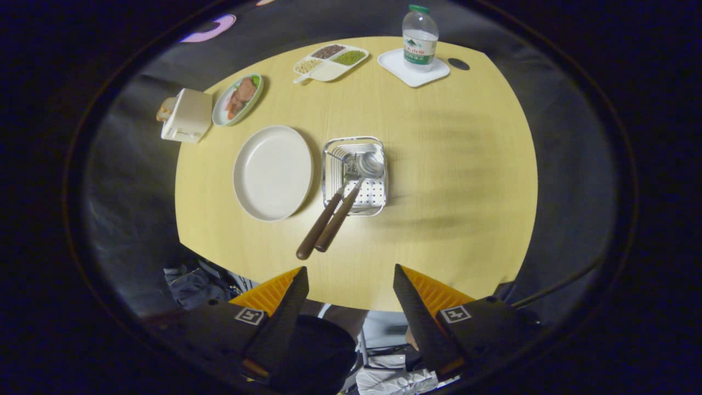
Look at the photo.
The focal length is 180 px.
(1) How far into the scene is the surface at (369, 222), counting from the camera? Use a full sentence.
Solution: The surface at (369, 222) appears at a camera distance of 313 millimetres.
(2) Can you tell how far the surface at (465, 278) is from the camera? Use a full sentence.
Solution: Seen from the camera, the surface at (465, 278) lies at a depth of 276 millimetres.
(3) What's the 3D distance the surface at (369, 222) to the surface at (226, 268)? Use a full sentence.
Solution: The surface at (226, 268) lies at a distance from the surface at (369, 222) of about 450 millimetres.
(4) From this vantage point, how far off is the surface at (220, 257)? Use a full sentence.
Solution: The z-distance from the camera to the surface at (220, 257) is 402 millimetres.
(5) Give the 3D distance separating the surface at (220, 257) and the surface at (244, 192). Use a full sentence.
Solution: The actual distance between the surface at (220, 257) and the surface at (244, 192) is close to 264 millimetres.
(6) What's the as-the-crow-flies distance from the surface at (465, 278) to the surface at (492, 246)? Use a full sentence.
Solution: Measured point to point, the surface at (465, 278) and the surface at (492, 246) are 90 millimetres apart.
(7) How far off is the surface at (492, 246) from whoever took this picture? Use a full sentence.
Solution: The distance from the camera to the surface at (492, 246) comes out to 261 millimetres.
